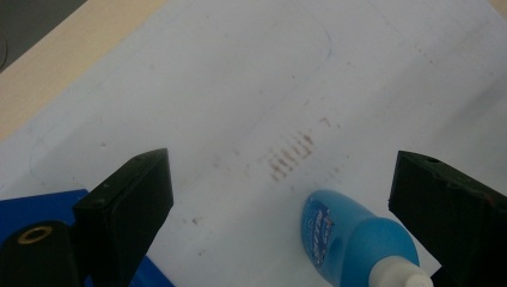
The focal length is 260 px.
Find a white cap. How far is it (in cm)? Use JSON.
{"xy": [397, 275], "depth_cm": 14.5}
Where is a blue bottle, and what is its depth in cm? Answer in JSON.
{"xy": [349, 236], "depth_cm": 18.6}
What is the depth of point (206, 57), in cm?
34.6
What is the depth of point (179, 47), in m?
0.347
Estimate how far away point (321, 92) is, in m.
0.344
